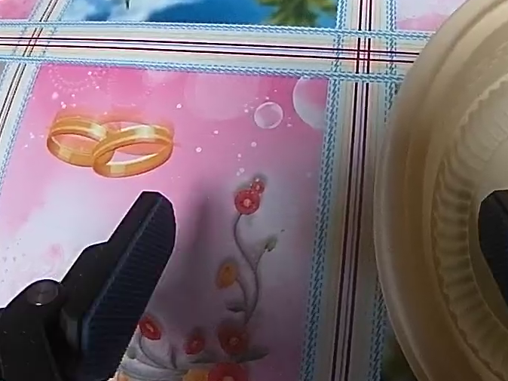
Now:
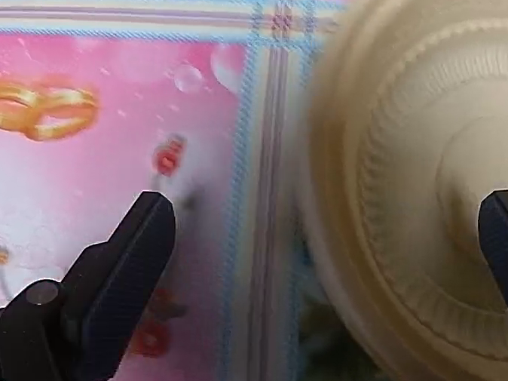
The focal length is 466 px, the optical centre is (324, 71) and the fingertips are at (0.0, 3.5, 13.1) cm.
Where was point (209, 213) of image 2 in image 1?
[291, 254]
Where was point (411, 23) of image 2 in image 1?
[494, 56]
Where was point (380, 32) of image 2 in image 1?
[463, 65]
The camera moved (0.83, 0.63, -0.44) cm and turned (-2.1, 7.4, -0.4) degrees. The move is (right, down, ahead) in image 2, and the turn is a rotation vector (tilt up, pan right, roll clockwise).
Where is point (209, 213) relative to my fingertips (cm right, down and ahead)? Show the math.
In image 1: (291, 254)
Lens distortion: too large to triangulate
Depth by eye ≈ 13.7 cm
Right of the camera ≈ -3.6 cm
Down from the camera ≈ 4.4 cm
Offset = (right, down, depth) − fingertips = (-3.6, 4.4, 13.7) − (0.0, 3.5, 13.1) = (-3.6, 0.9, 0.6) cm
Between the fingers? maybe
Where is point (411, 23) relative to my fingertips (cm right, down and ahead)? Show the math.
In image 1: (494, 56)
Lens distortion: too large to triangulate
Depth by eye ≈ 14.1 cm
Right of the camera = (x − centre x) × depth / focal length = (411 − 324) × 14.1 / 466 = 2.6 cm
Down from the camera = (y − centre y) × depth / focal length = (23 − 71) × 14.1 / 466 = -1.5 cm
Offset = (right, down, depth) − fingertips = (2.6, -1.5, 14.1) − (0.0, 3.5, 13.1) = (2.6, -5.0, 1.0) cm
Between the fingers? no
